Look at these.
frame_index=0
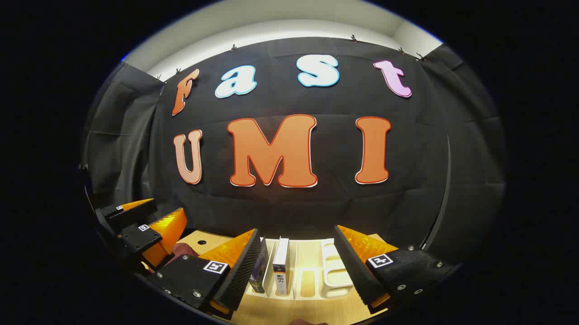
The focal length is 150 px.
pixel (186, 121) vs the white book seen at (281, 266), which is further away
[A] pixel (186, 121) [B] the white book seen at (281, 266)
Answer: A
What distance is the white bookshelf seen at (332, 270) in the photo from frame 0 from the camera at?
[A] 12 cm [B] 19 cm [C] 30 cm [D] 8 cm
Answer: C
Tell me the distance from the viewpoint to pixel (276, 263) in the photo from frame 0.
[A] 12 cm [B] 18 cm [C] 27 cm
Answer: C
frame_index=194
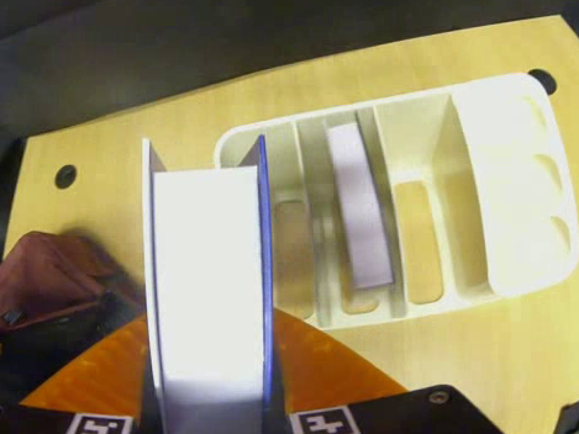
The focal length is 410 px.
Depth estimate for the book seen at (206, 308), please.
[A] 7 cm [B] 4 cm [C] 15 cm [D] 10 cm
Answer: D
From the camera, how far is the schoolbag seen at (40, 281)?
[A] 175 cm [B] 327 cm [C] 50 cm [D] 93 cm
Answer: C
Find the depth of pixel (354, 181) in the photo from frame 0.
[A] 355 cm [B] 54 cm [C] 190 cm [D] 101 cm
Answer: B
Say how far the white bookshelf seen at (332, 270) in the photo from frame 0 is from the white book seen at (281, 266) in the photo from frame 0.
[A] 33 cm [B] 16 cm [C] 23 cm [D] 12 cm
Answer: B
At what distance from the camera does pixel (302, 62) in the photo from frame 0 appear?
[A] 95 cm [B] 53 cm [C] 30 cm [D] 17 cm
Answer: B
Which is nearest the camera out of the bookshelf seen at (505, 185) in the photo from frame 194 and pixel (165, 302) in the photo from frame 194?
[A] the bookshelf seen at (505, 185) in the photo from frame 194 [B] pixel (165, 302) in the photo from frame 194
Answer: B
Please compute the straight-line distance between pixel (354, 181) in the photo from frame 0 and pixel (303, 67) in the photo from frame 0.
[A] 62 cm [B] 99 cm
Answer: A
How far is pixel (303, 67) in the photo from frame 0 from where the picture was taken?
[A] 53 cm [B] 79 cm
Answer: A
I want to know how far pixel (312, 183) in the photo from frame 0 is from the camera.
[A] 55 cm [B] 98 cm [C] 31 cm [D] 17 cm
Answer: A
